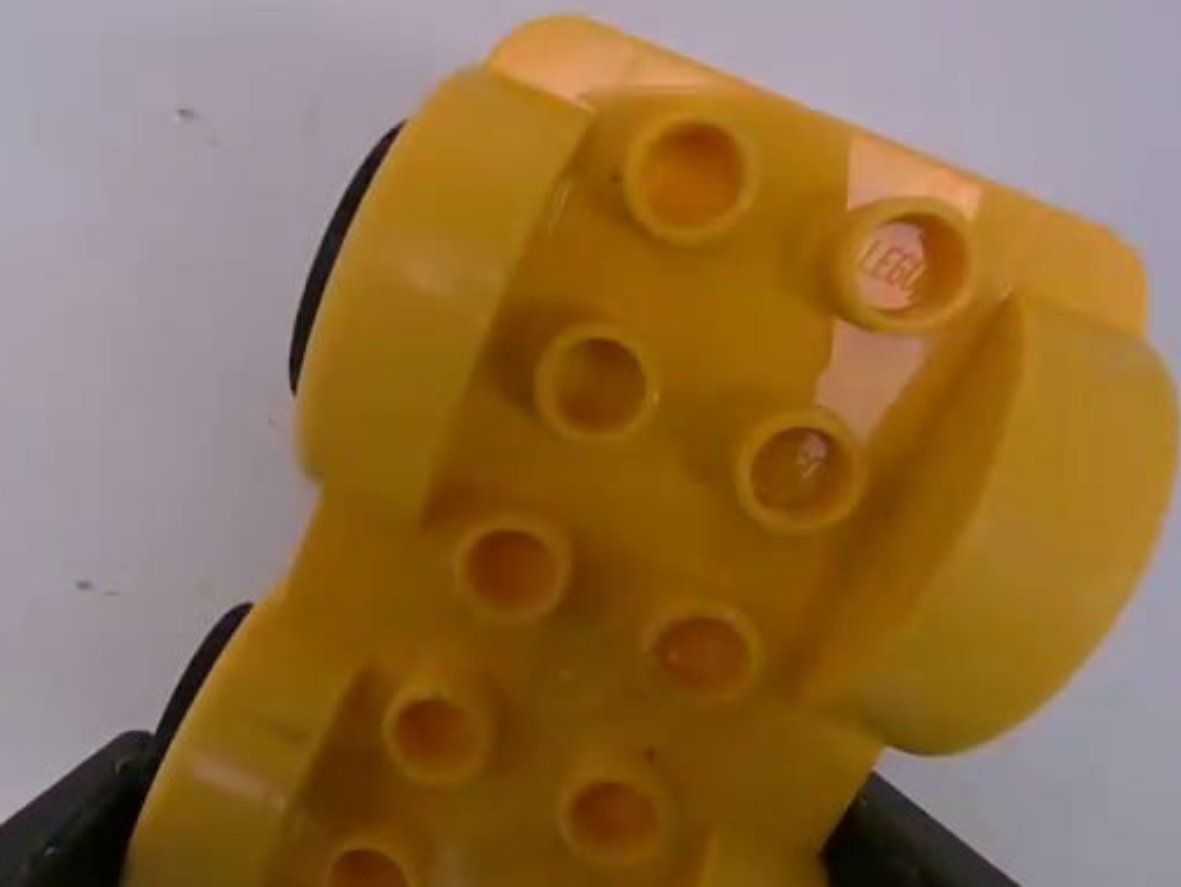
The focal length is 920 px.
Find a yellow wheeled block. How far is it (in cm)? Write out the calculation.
Pixel: (741, 435)
Opposite edges: (309, 468), (992, 734)
Span in pixels = √((992 − 309)² + (734 − 468)²) = 733 px
True span ≈ 5.3 cm
Depth = focal length × true span ÷ span in pixels = 920 × 5.3 ÷ 733 = 6.7 cm
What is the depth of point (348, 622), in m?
0.077
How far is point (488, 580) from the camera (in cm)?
7.2
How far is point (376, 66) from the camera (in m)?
0.126
